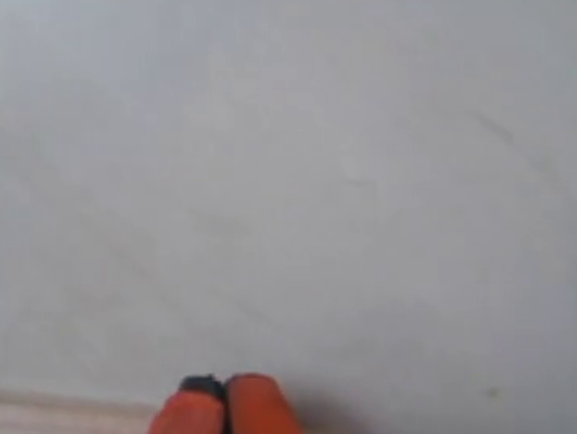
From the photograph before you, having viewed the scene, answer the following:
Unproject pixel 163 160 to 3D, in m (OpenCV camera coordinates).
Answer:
(-0.021, -0.009, 0.129)

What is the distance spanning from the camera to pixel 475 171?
130 millimetres

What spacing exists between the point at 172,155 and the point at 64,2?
0.03 metres

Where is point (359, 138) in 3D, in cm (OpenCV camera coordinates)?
(1.2, -1.3, 13.0)

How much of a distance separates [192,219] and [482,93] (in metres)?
0.05

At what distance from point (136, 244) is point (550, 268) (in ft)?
0.22

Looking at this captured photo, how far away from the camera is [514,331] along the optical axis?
0.13 m

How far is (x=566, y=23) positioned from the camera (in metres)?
0.13

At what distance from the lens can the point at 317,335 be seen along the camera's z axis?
13.1 centimetres

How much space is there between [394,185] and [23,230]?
6.2 centimetres

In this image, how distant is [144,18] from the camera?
128mm

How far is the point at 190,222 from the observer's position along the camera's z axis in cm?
13.0

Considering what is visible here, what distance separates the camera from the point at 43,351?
130mm

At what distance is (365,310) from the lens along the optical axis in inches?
5.15

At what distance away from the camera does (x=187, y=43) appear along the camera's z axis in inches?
5.05

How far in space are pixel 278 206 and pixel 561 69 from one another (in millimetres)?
50

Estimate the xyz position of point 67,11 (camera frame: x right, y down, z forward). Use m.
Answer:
(-0.036, -0.034, 0.128)

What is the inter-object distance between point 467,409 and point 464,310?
16mm
